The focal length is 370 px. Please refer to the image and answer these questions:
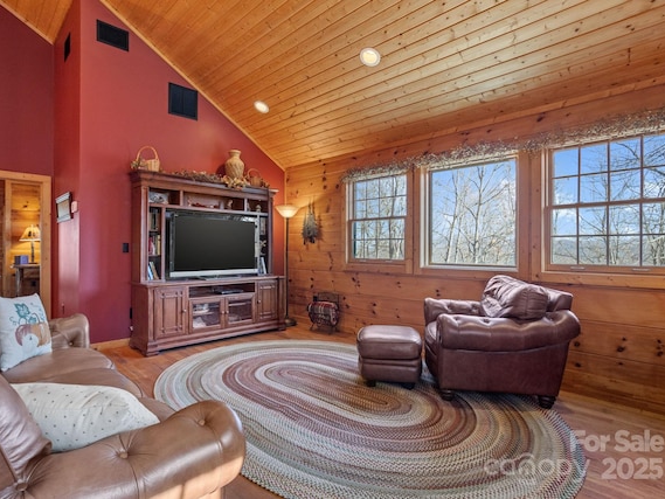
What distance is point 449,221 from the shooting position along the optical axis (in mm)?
4335

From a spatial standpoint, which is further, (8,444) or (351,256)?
(351,256)

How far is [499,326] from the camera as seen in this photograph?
2.71 m

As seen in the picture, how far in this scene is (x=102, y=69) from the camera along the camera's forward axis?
410 centimetres

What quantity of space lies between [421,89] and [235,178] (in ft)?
8.26

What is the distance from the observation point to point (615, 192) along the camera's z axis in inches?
128

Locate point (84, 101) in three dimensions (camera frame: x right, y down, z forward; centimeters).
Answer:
(-270, -162, 397)

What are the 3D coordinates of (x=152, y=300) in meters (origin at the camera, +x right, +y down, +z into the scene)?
(-1.97, 0.56, 4.01)

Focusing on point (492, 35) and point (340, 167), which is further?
point (340, 167)

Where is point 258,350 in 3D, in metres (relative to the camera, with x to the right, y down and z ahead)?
(-0.83, 1.13, 4.16)

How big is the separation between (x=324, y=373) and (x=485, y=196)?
2.48 m

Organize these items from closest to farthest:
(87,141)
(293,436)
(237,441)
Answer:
(237,441), (293,436), (87,141)

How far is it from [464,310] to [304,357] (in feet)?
5.46

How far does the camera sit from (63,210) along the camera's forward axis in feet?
14.5

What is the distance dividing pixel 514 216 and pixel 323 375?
243cm

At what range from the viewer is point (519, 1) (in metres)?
2.77

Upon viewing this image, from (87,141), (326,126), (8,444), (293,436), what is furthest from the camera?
(326,126)

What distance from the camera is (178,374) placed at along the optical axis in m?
3.37

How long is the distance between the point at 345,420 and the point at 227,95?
421 cm

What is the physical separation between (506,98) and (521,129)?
1.07 feet

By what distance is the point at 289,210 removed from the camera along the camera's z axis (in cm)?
535

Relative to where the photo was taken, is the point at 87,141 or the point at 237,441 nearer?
the point at 237,441

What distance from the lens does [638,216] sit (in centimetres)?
316
